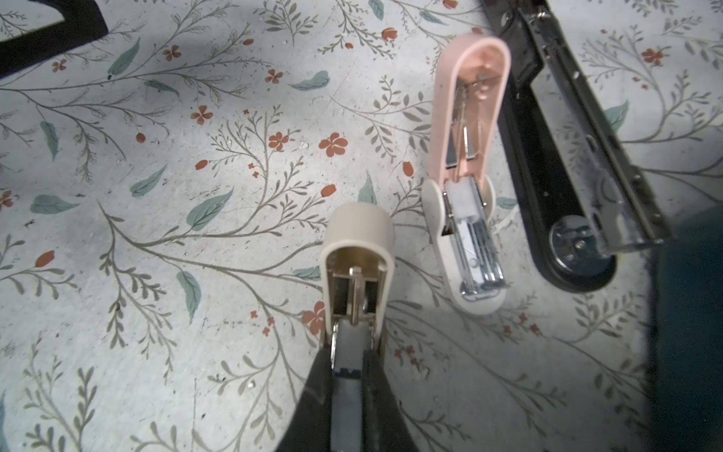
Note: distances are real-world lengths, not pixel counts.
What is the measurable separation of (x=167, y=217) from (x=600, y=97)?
0.910 ft

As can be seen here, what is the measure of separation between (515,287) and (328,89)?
15.9 centimetres

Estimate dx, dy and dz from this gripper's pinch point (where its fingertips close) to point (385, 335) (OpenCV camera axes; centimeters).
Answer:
(2.0, 0.3, 3.2)

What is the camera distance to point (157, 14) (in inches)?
7.98

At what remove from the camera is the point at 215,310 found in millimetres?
135

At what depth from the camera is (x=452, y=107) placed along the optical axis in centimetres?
9.9

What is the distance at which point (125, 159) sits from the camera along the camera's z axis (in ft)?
0.541

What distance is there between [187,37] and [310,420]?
24.8 centimetres

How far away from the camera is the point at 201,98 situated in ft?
0.577

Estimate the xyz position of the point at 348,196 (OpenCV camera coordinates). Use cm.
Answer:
(0.0, -1.3, 14.9)

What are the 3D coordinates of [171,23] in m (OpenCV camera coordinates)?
(-0.139, -0.144, 0.199)

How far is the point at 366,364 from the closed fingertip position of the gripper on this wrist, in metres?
0.014

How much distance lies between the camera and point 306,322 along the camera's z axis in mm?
131

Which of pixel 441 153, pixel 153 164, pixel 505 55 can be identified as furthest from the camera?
pixel 153 164

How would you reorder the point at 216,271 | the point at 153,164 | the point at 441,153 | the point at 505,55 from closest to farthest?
the point at 505,55, the point at 441,153, the point at 216,271, the point at 153,164

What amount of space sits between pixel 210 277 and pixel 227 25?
7.07 inches

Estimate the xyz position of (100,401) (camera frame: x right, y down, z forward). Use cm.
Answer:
(-12.2, 8.4, 12.5)

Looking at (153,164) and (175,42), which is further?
(175,42)

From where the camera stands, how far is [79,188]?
16.0cm

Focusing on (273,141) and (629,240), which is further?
(273,141)

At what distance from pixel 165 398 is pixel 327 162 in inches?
5.59

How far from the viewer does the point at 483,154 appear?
114 millimetres

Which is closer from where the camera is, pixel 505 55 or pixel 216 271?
pixel 505 55

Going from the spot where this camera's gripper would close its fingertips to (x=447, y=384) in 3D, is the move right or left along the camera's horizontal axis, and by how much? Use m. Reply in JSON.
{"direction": "right", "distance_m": 0.048}

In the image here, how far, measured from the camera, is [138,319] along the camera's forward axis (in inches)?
5.33

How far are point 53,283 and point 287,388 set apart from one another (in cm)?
14.6

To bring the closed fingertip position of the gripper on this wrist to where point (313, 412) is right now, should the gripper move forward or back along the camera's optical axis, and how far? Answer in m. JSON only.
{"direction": "back", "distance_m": 0.029}
